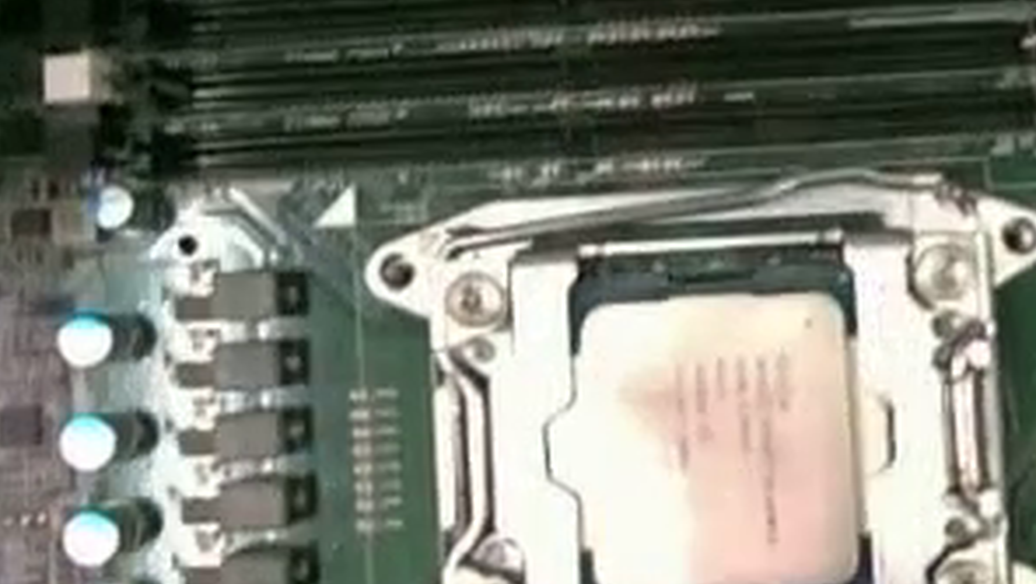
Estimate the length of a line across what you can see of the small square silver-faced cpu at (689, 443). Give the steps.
Real size ≈ 8.2 cm
Opposite edges: (438, 458), (997, 426)
Apparent size = sqrt((997 - 438)^2 + (458 - 426)^2) = 560 px
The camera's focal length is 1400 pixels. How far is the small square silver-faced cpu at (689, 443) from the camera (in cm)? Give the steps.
Distance = focal length * real size / apparent size = 1400 * 8.2 / 560 = 20.5 cm
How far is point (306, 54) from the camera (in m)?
0.21
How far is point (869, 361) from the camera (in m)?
0.20
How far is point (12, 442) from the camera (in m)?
0.21
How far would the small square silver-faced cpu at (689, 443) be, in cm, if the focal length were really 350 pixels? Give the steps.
Distance = focal length * real size / apparent size = 350 * 8.2 / 560 = 5.1 cm
